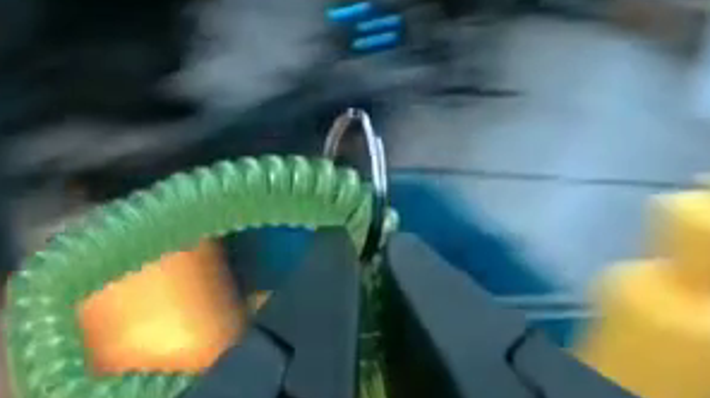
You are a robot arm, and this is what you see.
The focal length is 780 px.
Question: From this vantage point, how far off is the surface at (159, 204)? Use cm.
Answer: 11.1 centimeters

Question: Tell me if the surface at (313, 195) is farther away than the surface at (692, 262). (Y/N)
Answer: N

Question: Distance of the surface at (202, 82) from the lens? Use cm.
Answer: 23.0 centimeters

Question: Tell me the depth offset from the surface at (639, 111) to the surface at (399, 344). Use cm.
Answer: -522.2 centimeters

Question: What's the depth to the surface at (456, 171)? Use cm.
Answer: 384.2 centimeters

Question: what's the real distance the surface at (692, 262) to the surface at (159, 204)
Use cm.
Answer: 32.0 centimeters

